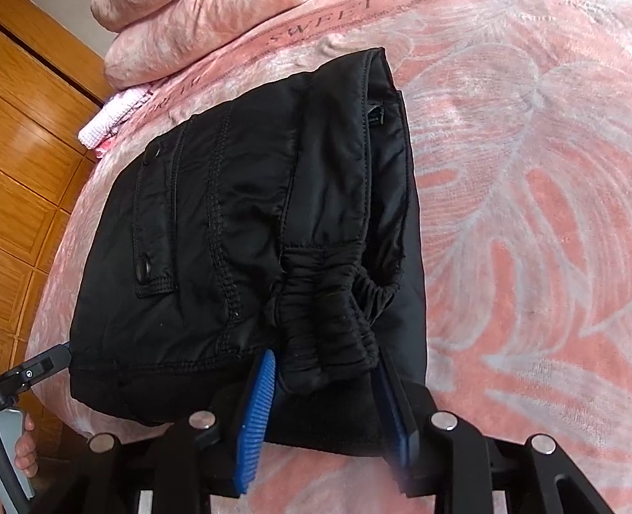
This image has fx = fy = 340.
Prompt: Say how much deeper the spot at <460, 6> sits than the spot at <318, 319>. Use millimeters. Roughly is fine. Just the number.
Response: 140

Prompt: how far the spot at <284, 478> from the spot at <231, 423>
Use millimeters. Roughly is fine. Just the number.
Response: 113

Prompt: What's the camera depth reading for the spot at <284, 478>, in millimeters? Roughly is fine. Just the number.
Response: 158

